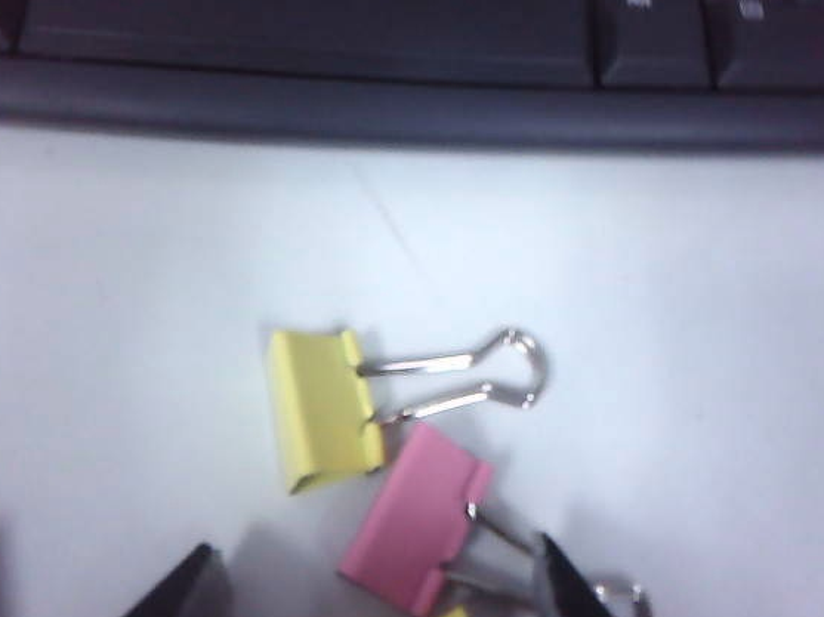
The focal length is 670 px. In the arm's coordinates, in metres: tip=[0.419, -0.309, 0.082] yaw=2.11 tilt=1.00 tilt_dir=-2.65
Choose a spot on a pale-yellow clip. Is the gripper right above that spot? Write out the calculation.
Pale-yellow clip: at (324, 406)
Spot straight below the gripper: (374, 566)
Offset right in the image: about -0.009 m
Offset up in the image: about 0.020 m
Image right, in the arm's axes = (cos(yaw), sin(yaw)) = (cos(2.11), sin(2.11)) = (-0.513, 0.858)
Image up, in the arm's axes = (-sin(yaw), cos(yaw)) = (-0.858, -0.513)
Move = offset right * image right + offset up * image up = -0.009 * (-0.513, 0.858) + 0.020 * (-0.858, -0.513) = (-0.013, -0.018) m
Goal = tip + move = (0.419, -0.309) + (-0.013, -0.018) = (0.406, -0.327) m
Length of the move = sqrt((-0.013)^2 + (-0.018)^2) = 0.022 m
Lined up (within 0.02 m)? 0.022 >= 0.02, so no
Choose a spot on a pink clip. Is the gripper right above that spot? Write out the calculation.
Pink clip: at (414, 518)
Spot straight below the gripper: (374, 566)
Offset right in the image: about 0.004 m
Offset up in the image: about 0.005 m
Image right, in the arm's axes = (cos(yaw), sin(yaw)) = (cos(2.11), sin(2.11)) = (-0.513, 0.858)
Image up, in the arm's axes = (-sin(yaw), cos(yaw)) = (-0.858, -0.513)
Move = offset right * image right + offset up * image up = 0.004 * (-0.513, 0.858) + 0.005 * (-0.858, -0.513) = (-0.006, 0.001) m
Goal = tip + move = (0.419, -0.309) + (-0.006, 0.001) = (0.413, -0.308) m
Length of the move = sqrt((-0.006)^2 + 0.001^2) = 0.006 m
Lined up (within 0.02 m)? 0.006 < 0.02, so yes
